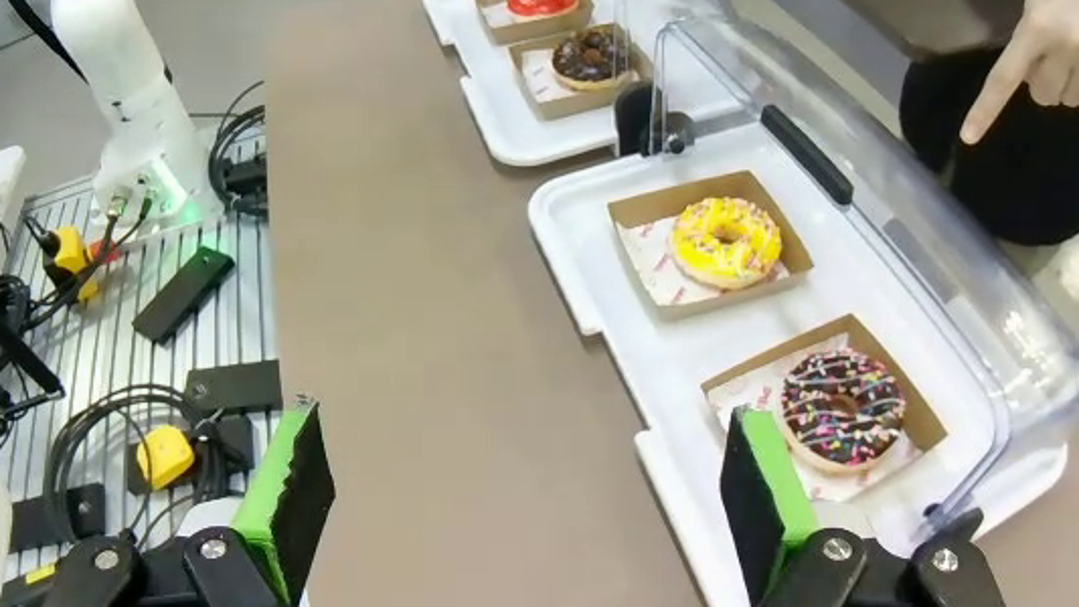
The breadth of the cardboard box @ (642, 217) is about 14.7 centimetres.
